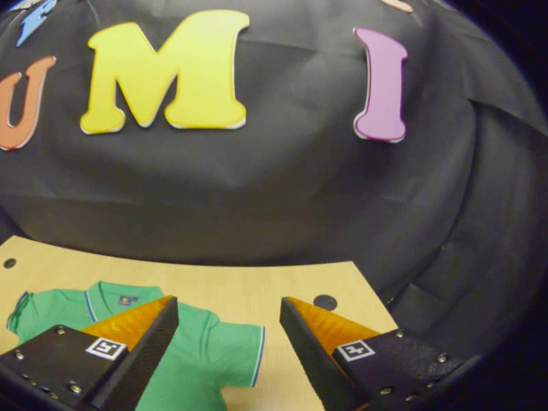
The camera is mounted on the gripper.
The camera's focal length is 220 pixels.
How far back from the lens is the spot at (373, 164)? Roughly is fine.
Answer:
Around 44 centimeters.
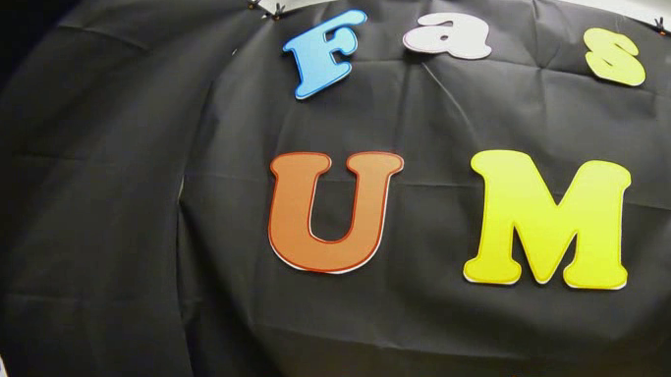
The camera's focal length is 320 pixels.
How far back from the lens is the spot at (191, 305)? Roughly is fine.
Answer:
Around 70 centimeters.
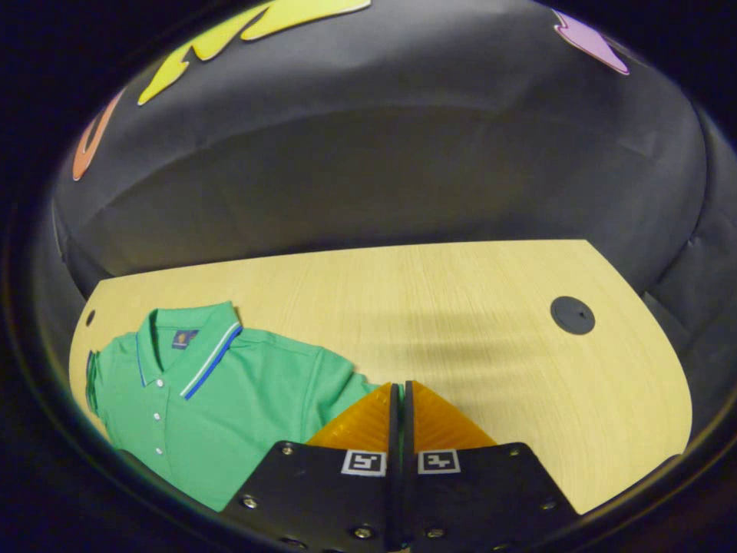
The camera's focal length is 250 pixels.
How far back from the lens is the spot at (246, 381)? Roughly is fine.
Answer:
Around 17 centimeters.
